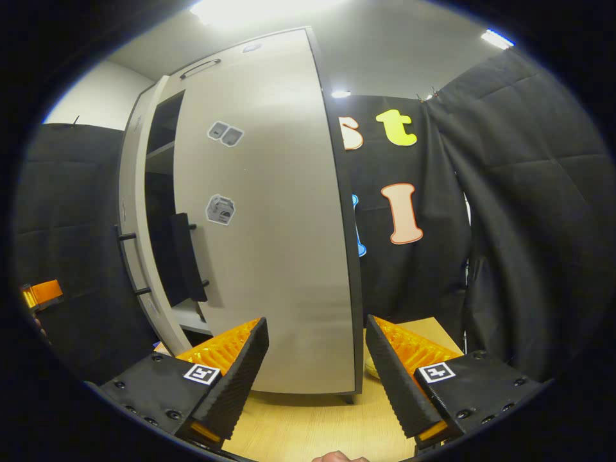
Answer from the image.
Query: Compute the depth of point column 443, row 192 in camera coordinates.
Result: 77.0 centimeters
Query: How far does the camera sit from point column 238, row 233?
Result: 25.9 centimeters
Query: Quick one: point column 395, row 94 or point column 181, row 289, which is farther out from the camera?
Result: point column 395, row 94
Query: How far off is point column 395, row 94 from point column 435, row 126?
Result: 39.2 centimeters
